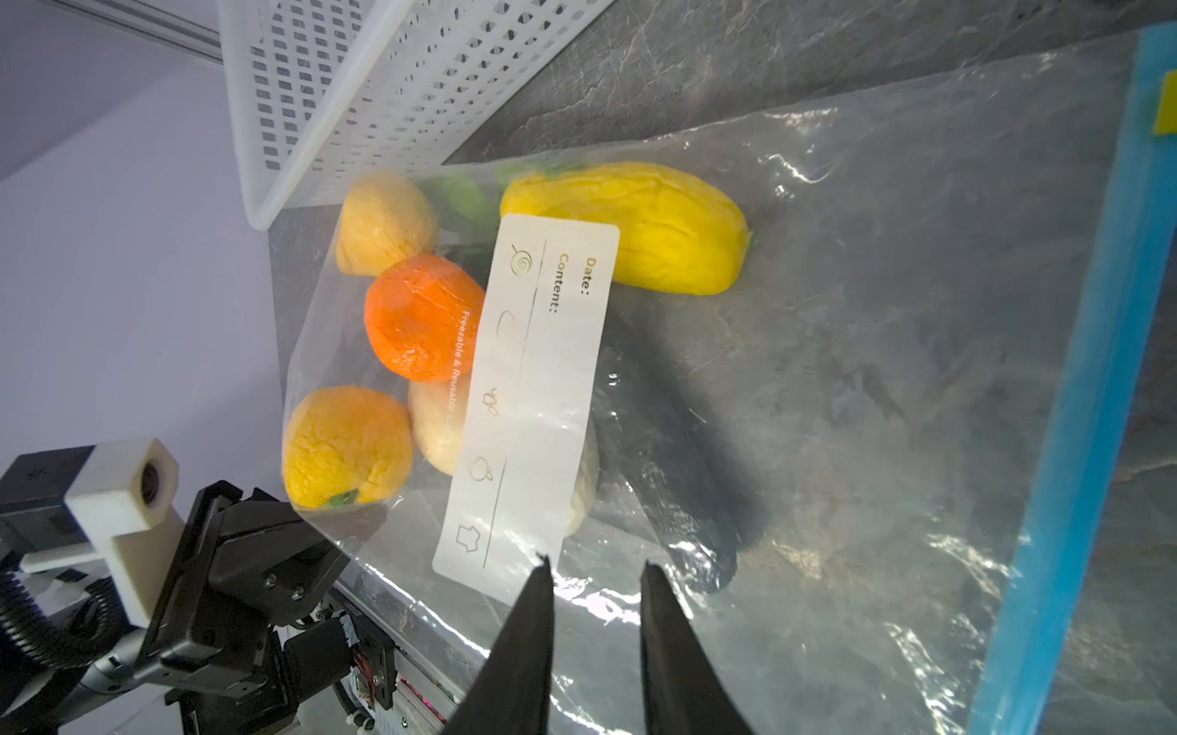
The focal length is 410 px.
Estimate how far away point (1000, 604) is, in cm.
13.2
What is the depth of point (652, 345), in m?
0.21
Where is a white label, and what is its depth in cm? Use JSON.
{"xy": [509, 509], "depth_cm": 15.1}
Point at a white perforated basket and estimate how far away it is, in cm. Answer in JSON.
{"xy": [406, 87], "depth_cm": 19.8}
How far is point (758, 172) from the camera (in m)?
0.17
